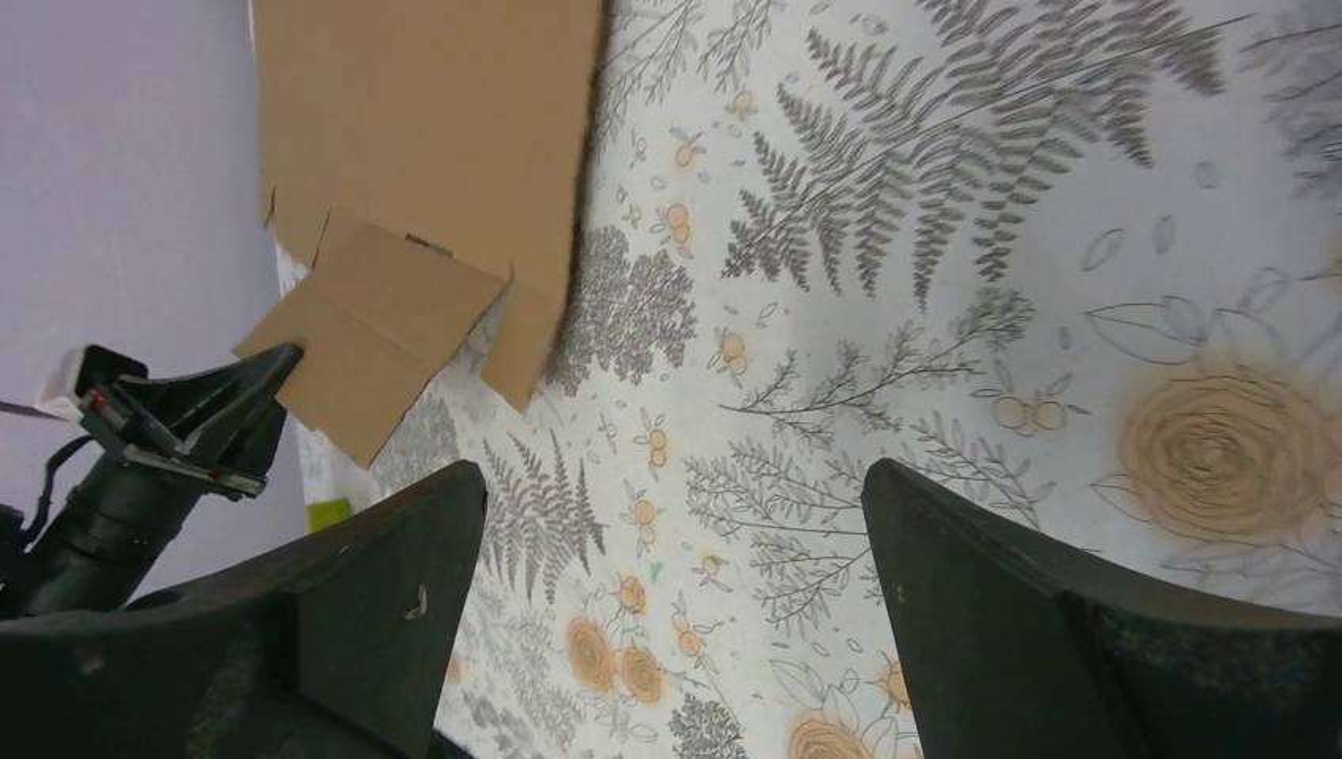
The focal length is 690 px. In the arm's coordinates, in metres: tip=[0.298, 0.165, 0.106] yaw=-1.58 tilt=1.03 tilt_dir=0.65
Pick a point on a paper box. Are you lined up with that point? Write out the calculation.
Paper box: pixel (426, 94)
Where the gripper would land if lowered vertically: (905, 414)
Gap right in the picture ≈ -0.305 m
Gap up in the picture ≈ 0.161 m
Picture right, in the arm's axes = (cos(yaw), sin(yaw)) = (cos(-1.58), sin(-1.58)) = (-0.009, -1.000)
Picture up, in the arm's axes = (-sin(yaw), cos(yaw)) = (1.000, -0.009)
Move = gap right × picture right + gap up × picture up = -0.305 × (-0.009, -1.000) + 0.161 × (1.000, -0.009) = (0.164, 0.304) m
Target = tip + move = (0.298, 0.165) + (0.164, 0.304) = (0.462, 0.469) m
Distance to move = √(0.164² + 0.304²) = 0.345 m
Lined up (within 0.02 m)? 0.345 ≥ 0.02, so no
